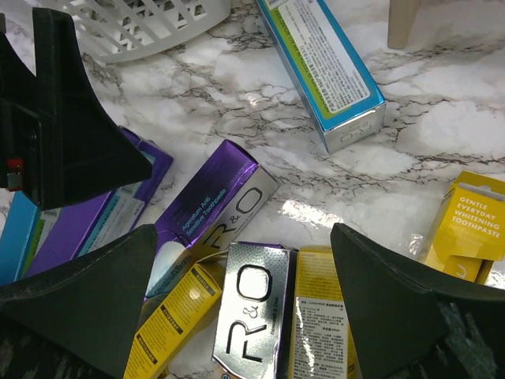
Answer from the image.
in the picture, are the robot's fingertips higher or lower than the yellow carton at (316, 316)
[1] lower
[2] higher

[2] higher

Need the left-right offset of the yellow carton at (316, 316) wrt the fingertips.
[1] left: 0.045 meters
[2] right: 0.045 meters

[2] right: 0.045 meters

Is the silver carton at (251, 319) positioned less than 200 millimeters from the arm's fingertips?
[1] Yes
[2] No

[1] Yes

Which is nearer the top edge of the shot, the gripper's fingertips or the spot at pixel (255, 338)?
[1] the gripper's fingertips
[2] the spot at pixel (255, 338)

[1] the gripper's fingertips

